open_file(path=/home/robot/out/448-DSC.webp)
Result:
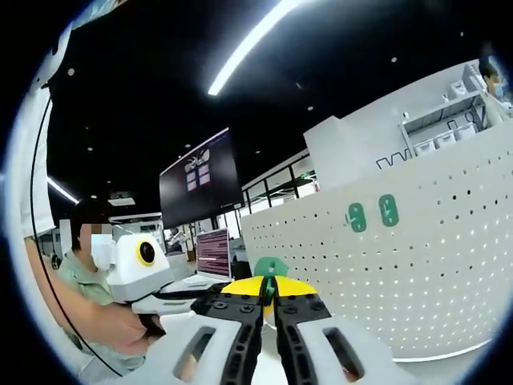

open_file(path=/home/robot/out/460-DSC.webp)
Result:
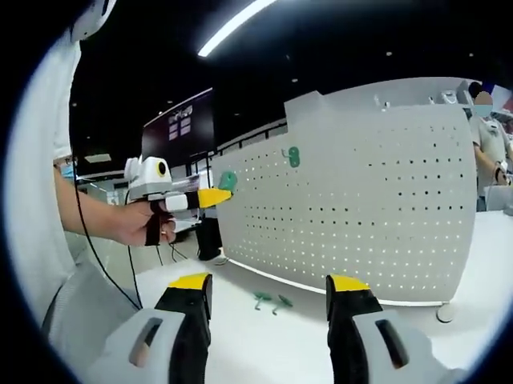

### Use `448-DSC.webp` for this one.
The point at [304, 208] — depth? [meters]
Looks like 0.31 m.

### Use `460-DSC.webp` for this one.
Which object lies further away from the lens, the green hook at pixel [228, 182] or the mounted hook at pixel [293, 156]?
The mounted hook is further.

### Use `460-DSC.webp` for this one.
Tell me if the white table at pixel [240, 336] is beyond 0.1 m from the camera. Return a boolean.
True

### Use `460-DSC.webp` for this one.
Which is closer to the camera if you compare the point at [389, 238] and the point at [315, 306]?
The point at [389, 238], it seems.

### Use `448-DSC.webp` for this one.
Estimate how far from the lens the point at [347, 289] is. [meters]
The depth is 0.24 m.

